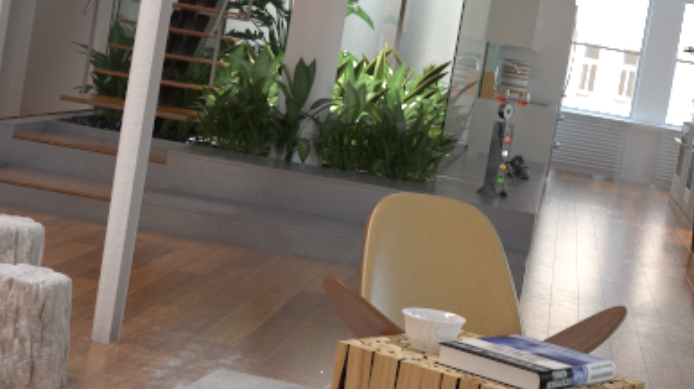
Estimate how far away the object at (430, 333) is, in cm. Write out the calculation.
Edge pixels: (404, 324), (465, 324)
Actual size ≈ 14.2 cm
Size in pixels = 465 - 404 = 61 px
Focal length ≈ 1590 px
Depth = focal length * actual size / size in pixels = 1590 * 14.2 / 61 = 370.1 cm
